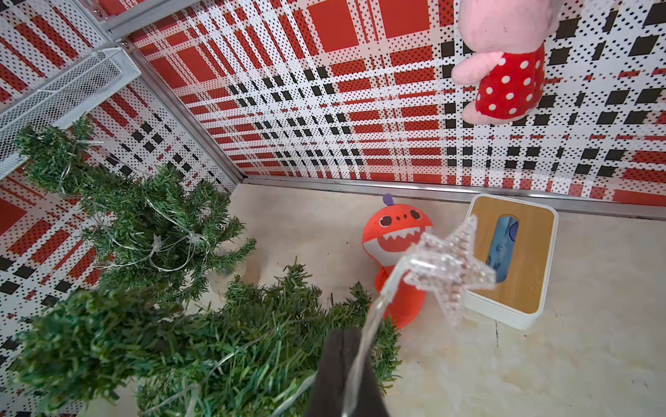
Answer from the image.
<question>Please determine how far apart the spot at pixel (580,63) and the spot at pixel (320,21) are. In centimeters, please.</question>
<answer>38.0 centimeters</answer>
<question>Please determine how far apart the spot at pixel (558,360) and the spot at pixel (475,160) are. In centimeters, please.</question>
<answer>34.3 centimeters</answer>
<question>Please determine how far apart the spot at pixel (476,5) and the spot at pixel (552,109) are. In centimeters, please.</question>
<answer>25.2 centimeters</answer>
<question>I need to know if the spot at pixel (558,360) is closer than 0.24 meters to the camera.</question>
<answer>no</answer>
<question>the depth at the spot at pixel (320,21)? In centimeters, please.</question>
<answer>41.7 centimeters</answer>
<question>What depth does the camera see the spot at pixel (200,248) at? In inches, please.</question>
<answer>17.5 inches</answer>
